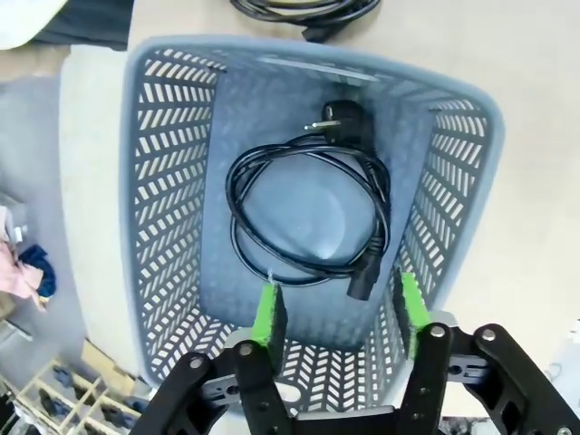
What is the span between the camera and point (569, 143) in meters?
0.237

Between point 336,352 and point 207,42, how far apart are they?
339mm

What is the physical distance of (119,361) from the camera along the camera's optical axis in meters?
1.995

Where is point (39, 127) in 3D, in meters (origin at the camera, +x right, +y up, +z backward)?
(-1.455, 0.550, -1.446)

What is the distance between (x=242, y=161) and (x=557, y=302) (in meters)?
0.396

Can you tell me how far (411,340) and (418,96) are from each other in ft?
0.585

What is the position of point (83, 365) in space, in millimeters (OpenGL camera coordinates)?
(-1735, -1195, -2183)

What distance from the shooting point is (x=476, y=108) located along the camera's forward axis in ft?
0.505

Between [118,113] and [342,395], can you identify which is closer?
[342,395]

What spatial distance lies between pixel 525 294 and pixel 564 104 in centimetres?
21.2

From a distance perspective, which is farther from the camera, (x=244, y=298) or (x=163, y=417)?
(x=244, y=298)

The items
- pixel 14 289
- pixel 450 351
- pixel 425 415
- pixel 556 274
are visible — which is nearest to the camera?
pixel 425 415

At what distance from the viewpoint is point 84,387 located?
2175 millimetres

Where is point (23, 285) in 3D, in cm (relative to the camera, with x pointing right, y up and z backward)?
(-191.6, -45.2, -175.9)

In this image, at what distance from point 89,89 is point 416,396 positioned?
1713 millimetres

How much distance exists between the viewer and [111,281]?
170.2cm

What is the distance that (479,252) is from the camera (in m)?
0.297

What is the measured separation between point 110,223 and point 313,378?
156.3cm

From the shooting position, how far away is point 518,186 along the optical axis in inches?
10.45

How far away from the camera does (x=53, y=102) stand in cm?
136.7

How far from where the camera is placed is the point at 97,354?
2023 millimetres

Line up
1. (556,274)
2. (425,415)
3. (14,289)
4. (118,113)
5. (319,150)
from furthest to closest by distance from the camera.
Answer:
(14,289)
(118,113)
(556,274)
(319,150)
(425,415)

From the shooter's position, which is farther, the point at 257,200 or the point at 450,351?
the point at 257,200
